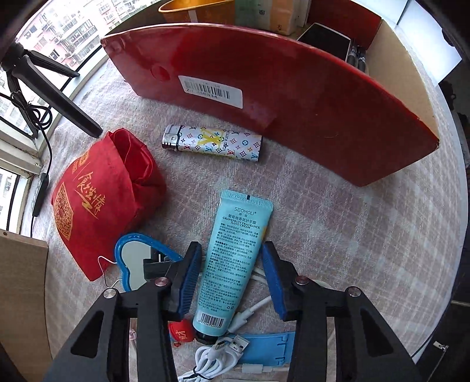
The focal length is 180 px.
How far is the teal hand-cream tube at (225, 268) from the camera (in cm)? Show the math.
Real span ≈ 3.1 cm
Opposite edges: (204, 263), (250, 274)
Span in the image = √((250 - 204)² + (274 - 263)²) = 47 px
Distance = focal length · real span / span in the image = 180 · 3.1 / 47 = 11.9 cm
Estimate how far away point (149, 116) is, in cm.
15.5
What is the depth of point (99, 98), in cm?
17.1
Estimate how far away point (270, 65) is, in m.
0.070
